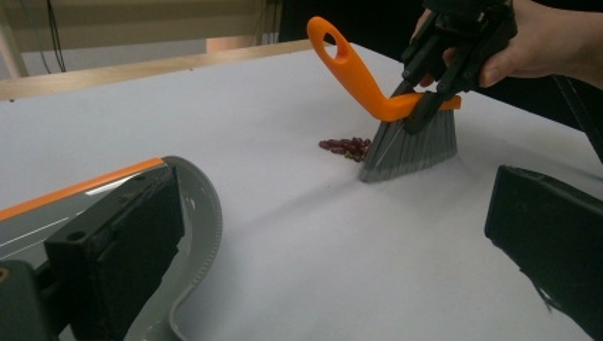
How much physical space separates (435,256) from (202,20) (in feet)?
5.44

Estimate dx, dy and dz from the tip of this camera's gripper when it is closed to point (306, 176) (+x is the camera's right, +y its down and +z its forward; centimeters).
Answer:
(-0.5, 0.4, 17.5)

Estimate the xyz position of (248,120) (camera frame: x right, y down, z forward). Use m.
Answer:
(-0.060, -0.057, 0.351)

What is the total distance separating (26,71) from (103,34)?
32.0 cm

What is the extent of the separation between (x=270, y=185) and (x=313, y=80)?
0.26 meters

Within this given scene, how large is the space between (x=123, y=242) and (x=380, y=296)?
0.579 ft

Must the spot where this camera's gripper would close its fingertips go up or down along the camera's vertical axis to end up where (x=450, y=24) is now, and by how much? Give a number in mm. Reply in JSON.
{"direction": "up", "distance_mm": 132}

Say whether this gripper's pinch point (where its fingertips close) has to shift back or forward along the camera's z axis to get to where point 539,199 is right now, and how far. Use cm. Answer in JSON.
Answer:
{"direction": "back", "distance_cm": 3.5}

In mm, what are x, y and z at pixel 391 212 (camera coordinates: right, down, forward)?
(78, 36, 266)

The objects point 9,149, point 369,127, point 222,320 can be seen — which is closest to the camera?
point 222,320

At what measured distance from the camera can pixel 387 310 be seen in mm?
193

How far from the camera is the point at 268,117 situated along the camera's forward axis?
14.33 inches

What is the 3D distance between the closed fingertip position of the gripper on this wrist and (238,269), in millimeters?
119

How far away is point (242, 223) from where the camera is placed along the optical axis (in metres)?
0.23

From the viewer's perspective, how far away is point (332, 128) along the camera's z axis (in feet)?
1.20

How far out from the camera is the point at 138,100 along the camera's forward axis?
0.35 meters

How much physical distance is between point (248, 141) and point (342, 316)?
193mm

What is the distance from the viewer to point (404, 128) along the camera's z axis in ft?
0.95

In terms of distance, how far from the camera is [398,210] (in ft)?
0.88

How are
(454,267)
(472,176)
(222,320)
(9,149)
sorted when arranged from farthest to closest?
(472,176), (9,149), (454,267), (222,320)

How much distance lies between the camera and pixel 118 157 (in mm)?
266

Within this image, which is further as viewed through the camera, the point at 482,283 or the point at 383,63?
the point at 383,63

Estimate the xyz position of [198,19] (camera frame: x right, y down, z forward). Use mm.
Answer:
(-513, -754, 1527)

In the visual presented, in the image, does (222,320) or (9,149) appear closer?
(222,320)

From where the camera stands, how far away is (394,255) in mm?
229

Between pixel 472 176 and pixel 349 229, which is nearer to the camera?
pixel 349 229

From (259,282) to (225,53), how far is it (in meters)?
0.49
